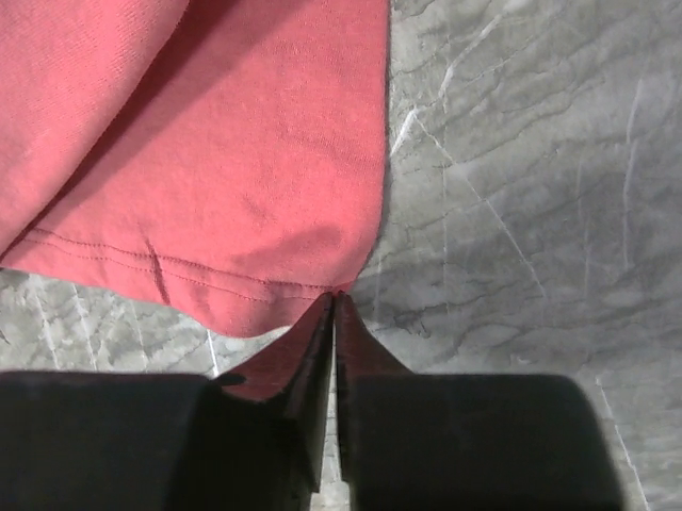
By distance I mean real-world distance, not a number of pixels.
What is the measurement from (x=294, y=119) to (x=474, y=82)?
55 millimetres

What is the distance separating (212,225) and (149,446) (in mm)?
134

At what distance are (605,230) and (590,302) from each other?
0.02 metres

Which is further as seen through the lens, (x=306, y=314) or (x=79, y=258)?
(x=79, y=258)

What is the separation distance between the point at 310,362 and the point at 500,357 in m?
0.08

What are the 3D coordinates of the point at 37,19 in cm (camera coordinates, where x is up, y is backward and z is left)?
(6.2, -11.0, 8.2)

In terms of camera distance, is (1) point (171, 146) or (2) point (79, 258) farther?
(2) point (79, 258)

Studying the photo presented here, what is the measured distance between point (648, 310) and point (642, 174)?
0.04 metres

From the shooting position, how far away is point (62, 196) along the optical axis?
0.17m

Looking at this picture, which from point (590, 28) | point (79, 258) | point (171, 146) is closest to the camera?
point (590, 28)

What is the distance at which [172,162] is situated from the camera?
0.501 ft

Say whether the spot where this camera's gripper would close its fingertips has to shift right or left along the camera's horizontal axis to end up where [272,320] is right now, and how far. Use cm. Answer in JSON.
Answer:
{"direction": "left", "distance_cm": 2.5}

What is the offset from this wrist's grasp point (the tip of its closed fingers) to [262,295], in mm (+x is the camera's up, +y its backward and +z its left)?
(2, -10, 28)

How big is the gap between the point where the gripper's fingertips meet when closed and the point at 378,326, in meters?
0.02

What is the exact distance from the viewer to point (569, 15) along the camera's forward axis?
0.10 m

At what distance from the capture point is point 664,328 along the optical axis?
120 mm

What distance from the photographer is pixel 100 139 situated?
0.510 ft

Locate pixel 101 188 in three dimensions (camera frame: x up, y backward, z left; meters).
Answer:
(0.026, -0.167, 0.100)

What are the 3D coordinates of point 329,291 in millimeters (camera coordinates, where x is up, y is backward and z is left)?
(-14, -151, 7)

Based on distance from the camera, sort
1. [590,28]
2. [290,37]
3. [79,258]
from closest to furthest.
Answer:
[590,28], [290,37], [79,258]

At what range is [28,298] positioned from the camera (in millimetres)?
213

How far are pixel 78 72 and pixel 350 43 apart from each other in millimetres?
77

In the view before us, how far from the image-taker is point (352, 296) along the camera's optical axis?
0.15 metres

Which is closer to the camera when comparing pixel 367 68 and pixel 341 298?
pixel 367 68

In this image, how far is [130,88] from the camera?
11.8 cm

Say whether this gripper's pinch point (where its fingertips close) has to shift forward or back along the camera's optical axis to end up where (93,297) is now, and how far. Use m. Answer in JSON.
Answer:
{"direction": "forward", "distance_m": 0.047}

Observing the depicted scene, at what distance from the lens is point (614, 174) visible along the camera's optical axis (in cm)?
11.1
